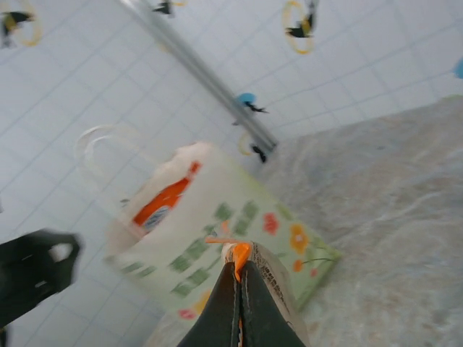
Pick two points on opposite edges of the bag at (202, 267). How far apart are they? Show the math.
True size: about 17.9 cm
Edge pixels: (167, 310), (266, 191)
Apparent size = sqrt((266 - 167)^2 + (310 - 191)^2) = 155 px
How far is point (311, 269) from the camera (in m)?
0.383
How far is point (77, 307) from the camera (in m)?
0.640
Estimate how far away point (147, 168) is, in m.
0.738
